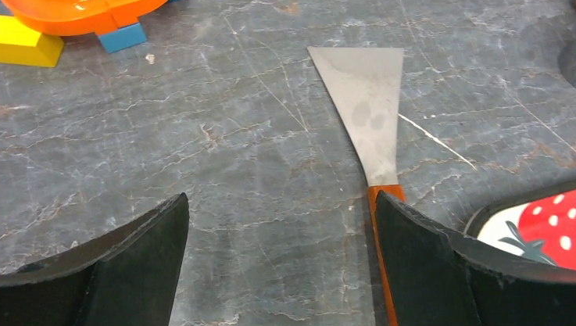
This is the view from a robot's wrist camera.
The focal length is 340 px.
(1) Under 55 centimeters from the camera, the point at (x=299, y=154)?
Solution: yes
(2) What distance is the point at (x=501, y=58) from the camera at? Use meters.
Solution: ~0.292 meters
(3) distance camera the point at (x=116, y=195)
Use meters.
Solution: ~0.223 meters
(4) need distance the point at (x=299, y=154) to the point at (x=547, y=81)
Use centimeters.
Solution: ~22.7 centimeters
